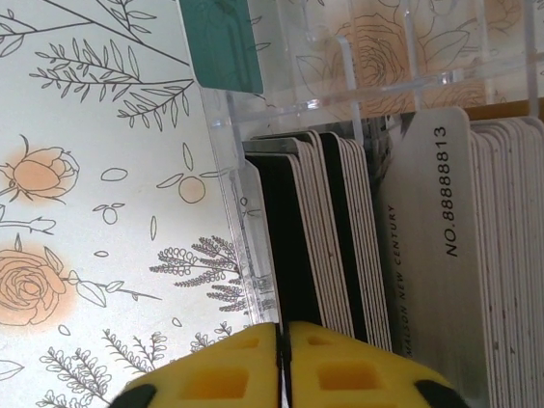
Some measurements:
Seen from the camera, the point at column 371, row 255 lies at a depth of 0.088 m.
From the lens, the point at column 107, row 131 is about 0.122 m away.
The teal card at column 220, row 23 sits 0.114 m from the camera.
